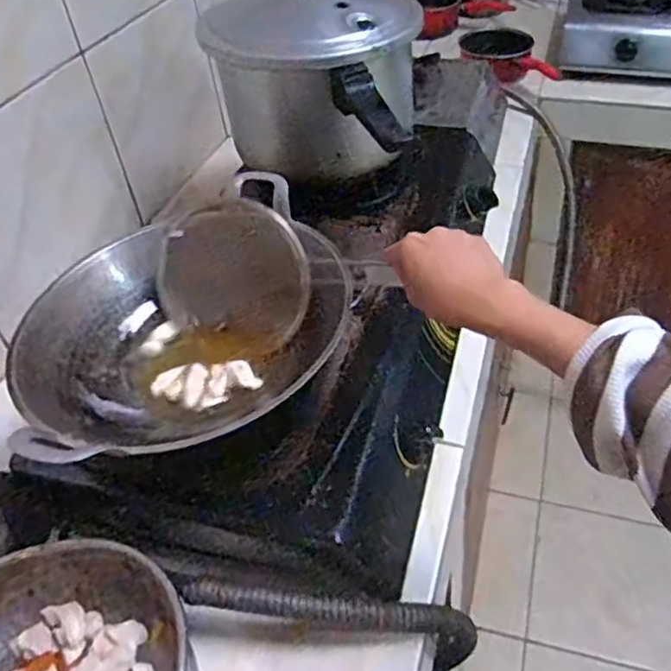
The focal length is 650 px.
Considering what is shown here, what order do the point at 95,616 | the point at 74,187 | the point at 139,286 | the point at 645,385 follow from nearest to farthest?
1. the point at 645,385
2. the point at 95,616
3. the point at 139,286
4. the point at 74,187

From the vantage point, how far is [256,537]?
621mm

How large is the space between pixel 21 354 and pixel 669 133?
1.223 metres

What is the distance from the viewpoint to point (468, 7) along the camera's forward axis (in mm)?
1502

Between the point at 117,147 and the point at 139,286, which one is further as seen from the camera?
the point at 117,147

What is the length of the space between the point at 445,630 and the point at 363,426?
0.643ft

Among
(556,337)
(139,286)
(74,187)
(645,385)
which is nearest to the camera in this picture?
(645,385)

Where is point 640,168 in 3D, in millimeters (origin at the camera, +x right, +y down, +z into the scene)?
(670, -364, 1323)

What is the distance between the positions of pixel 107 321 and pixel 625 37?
113.0 cm

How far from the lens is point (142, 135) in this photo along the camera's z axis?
1.009 meters

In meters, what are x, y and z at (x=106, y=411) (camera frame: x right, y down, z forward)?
(-0.192, 0.060, 0.598)

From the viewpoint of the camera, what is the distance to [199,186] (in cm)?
99.5

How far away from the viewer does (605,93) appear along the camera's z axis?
122.1 cm

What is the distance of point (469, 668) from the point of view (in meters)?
1.252

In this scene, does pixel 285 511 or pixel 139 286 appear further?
pixel 139 286

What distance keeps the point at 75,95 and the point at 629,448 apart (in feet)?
2.731

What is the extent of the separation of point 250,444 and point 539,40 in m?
1.310

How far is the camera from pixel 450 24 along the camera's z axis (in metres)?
1.537

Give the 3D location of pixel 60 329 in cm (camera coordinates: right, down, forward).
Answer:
(-26.4, -1.1, 67.2)

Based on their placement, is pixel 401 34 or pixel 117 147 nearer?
pixel 401 34

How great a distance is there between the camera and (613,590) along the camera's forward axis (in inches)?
50.77

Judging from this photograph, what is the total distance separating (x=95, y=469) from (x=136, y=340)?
0.132 m

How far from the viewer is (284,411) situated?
2.065 ft
